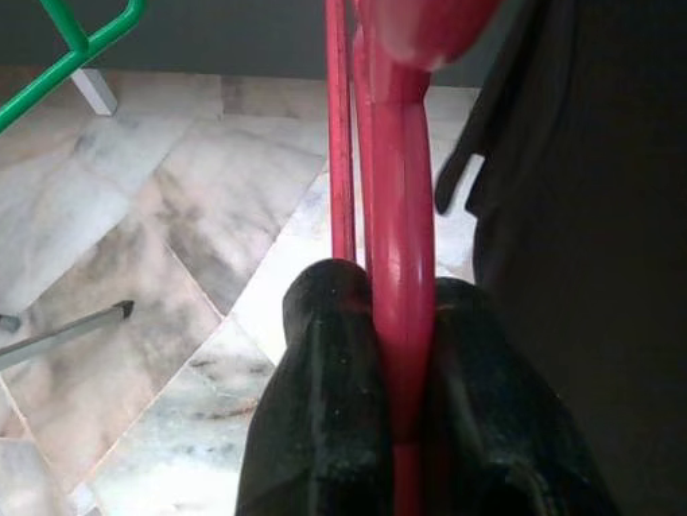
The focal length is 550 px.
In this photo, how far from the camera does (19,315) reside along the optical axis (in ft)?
3.015

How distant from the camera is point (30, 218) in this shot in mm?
1011

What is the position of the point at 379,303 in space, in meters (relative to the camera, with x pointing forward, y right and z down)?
(0.073, 0.005, 0.006)

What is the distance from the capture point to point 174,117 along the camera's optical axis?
3.577 feet

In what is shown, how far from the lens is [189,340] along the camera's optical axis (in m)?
0.866

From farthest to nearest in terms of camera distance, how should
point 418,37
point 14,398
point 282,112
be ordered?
point 282,112 → point 14,398 → point 418,37

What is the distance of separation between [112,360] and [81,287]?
0.503ft

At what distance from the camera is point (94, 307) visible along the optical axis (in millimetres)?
911

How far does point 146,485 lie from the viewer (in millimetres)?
776

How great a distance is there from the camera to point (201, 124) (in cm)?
107.4

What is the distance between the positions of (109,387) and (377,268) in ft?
2.882

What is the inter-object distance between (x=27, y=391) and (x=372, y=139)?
959 millimetres

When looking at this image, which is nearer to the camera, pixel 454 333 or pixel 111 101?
pixel 454 333

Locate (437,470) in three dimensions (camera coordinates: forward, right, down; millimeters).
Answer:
(68, 11, 26)

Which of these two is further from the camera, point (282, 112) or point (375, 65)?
point (282, 112)

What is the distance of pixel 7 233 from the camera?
100.0 centimetres

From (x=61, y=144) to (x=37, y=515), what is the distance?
68.5cm

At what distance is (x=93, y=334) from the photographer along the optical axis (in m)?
0.889

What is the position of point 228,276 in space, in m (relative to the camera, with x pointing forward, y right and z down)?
(0.908, -0.191, 0.032)

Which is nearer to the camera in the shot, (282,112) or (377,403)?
(377,403)

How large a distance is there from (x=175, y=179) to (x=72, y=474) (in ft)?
1.692

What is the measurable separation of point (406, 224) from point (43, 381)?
0.949m

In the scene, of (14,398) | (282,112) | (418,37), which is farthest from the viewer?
(282,112)
